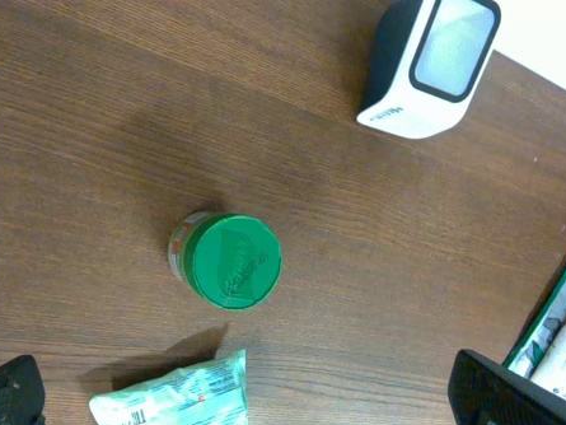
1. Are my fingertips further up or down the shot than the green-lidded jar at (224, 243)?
In the shot, the fingertips appear further down.
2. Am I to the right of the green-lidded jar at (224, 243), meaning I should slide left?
yes
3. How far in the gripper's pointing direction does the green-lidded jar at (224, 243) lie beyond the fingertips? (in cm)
That'd be 17.3 centimetres.
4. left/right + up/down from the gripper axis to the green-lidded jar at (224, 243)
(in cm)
Go 1.6 centimetres to the left and 5.7 centimetres down.
